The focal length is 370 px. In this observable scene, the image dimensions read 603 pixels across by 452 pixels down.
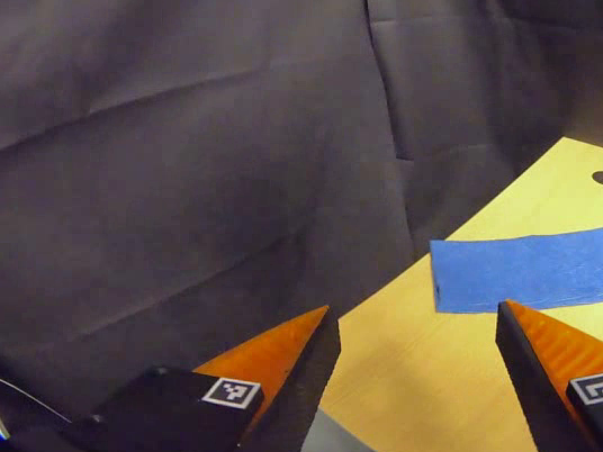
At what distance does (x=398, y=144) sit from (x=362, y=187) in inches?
5.31

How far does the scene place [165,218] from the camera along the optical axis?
25.08 inches

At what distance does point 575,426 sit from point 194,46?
0.663 meters

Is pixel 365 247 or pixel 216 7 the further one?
pixel 365 247

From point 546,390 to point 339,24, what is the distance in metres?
0.709

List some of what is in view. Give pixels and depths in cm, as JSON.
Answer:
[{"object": "table", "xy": [414, 407], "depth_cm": 33.4}]

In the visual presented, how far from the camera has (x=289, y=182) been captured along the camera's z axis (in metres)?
0.699

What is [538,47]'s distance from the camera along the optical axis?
1.670ft

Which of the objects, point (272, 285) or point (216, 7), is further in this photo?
point (272, 285)

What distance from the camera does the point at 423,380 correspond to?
0.356 m

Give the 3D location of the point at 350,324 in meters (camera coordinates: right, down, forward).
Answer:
(0.057, 0.148, 0.457)

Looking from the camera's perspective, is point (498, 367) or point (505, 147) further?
point (505, 147)

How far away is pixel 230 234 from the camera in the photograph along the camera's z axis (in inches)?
27.51

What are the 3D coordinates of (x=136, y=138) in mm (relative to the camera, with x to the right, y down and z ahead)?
(-293, -151, 559)

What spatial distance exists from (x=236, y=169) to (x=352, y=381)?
448 mm

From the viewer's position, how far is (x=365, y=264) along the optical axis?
2.818ft

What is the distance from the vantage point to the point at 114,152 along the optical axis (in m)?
0.553

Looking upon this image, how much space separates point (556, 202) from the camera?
507 millimetres
